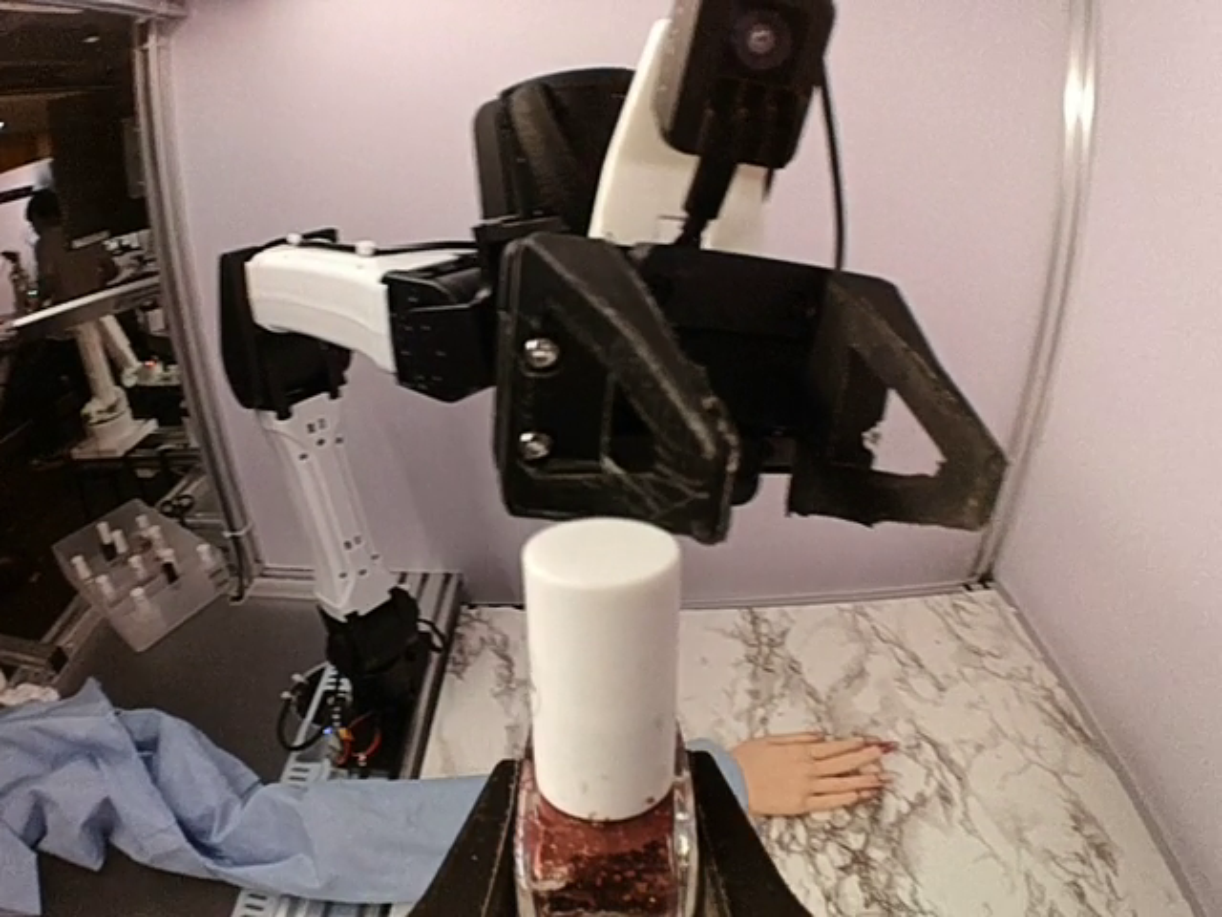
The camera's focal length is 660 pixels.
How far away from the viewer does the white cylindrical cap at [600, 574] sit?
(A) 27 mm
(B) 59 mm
(B)
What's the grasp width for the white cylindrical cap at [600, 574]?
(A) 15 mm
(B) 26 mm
(A)
